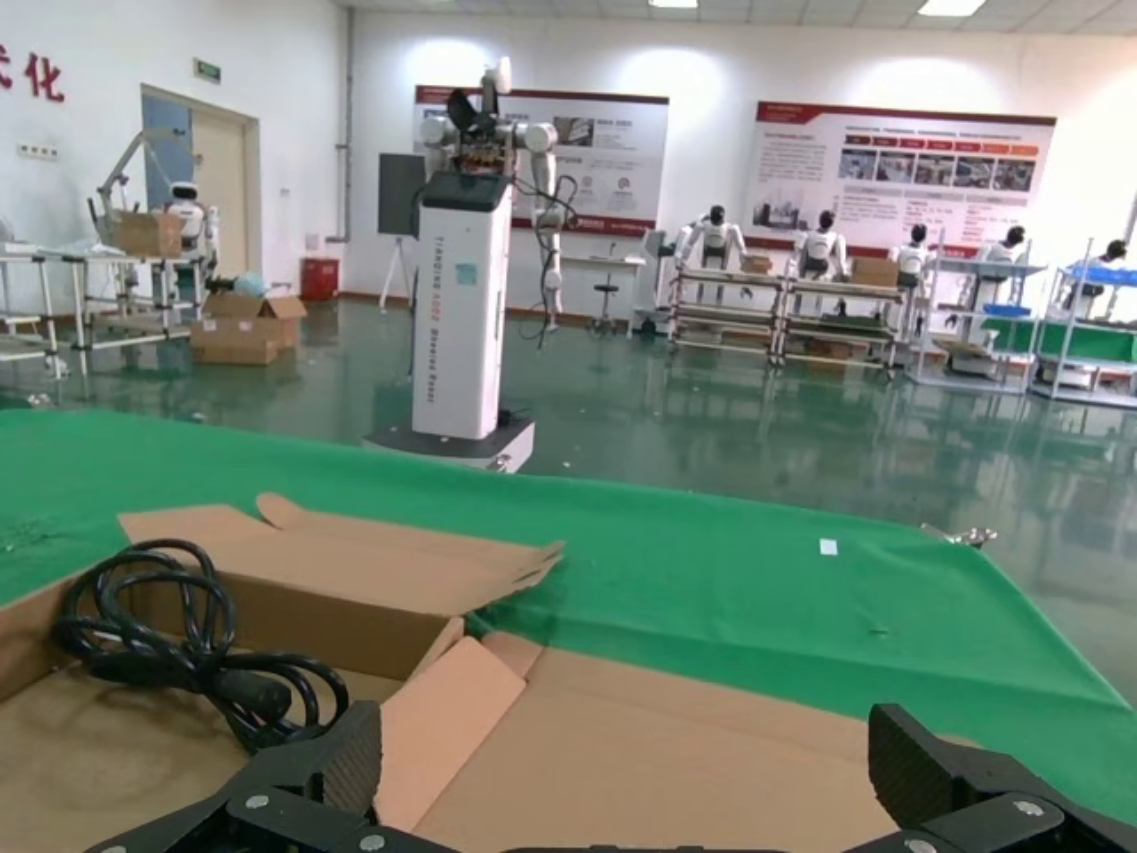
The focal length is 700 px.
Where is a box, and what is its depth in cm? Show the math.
Location: (144, 235)
Edges: (145, 257), (147, 214)
Size in the image = sqrt((147 - 145)^2 + (257 - 214)^2) = 43 px
Physical size ≈ 27.7 cm
Distance from the camera = focal length * physical size / size in the image = 700 * 27.7 / 43 = 450.9 cm
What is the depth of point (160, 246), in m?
4.576
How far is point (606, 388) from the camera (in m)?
4.738
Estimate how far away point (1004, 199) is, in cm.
590.8
